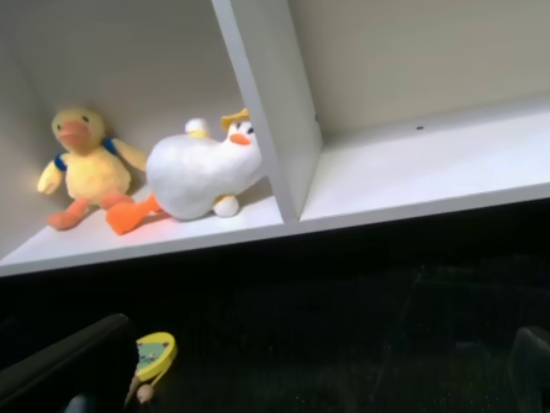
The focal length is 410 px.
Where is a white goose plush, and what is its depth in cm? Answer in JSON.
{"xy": [202, 169], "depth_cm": 34.0}
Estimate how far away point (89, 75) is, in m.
0.442
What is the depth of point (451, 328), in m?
0.304
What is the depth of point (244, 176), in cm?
34.6
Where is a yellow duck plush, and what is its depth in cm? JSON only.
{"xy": [99, 175], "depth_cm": 44.0}
